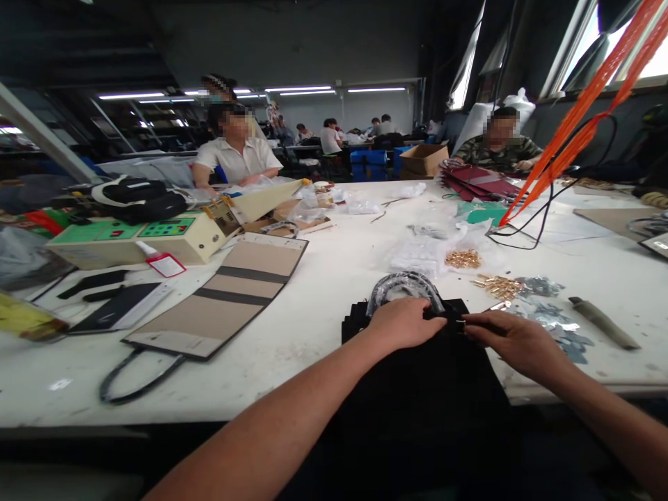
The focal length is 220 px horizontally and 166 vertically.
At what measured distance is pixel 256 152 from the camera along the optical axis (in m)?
1.86

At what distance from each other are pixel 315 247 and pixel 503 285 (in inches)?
23.94

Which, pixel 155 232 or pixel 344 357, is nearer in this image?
pixel 344 357

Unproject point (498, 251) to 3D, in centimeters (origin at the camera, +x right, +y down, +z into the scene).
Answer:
(53.6, 0.5, 63.1)

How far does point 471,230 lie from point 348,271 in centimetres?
43.7

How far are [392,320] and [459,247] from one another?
52.3 cm

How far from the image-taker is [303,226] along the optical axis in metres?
0.89

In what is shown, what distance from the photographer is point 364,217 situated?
1.02 meters

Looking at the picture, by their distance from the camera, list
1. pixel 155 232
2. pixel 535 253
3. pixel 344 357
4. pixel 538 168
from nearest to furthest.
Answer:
pixel 344 357 → pixel 538 168 → pixel 535 253 → pixel 155 232

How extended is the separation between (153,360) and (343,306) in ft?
1.29

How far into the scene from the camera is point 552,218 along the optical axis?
810 mm

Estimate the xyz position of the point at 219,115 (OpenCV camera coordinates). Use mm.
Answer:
(-655, -1062, 1463)

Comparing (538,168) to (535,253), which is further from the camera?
(535,253)

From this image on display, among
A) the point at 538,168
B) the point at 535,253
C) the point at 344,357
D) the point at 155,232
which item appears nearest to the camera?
the point at 344,357

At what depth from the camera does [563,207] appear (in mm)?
903

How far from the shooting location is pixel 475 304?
466 millimetres

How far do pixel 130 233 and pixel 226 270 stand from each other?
345 mm

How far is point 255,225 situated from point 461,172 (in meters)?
1.17

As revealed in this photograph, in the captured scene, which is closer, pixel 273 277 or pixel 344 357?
pixel 344 357

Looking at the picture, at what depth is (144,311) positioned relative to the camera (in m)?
0.63

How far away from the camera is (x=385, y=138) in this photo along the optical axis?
4.19 m

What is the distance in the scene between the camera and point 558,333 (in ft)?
1.19

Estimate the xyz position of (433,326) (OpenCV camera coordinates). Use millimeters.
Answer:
(144, 148, 297)
